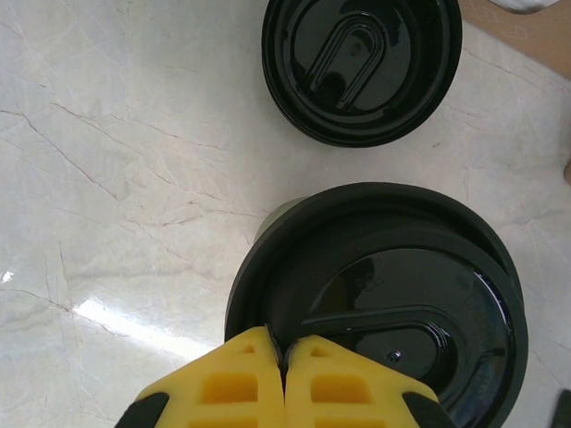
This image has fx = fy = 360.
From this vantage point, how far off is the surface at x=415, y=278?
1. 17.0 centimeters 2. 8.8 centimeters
2

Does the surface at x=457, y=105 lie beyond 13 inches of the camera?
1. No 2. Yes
1

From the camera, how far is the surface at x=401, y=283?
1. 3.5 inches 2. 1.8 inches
1

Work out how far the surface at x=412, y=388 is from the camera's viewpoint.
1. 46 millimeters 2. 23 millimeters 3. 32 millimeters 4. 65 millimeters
4

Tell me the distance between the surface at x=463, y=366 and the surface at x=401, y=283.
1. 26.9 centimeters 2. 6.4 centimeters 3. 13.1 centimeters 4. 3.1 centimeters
4

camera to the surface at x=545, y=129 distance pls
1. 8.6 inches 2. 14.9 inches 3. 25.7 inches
1

